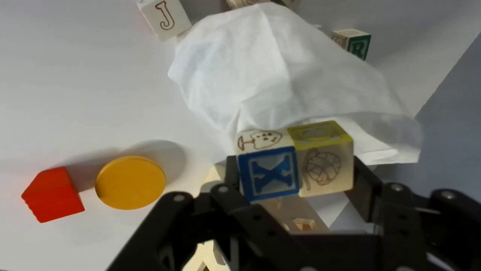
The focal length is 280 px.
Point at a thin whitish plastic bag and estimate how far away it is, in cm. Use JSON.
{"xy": [270, 71], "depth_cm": 15.7}
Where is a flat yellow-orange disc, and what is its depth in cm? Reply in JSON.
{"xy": [130, 183], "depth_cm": 30.1}
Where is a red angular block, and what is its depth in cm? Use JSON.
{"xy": [54, 196], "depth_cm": 26.2}
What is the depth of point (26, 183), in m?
0.280
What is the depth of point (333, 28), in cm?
31.0
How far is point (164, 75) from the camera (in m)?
0.272
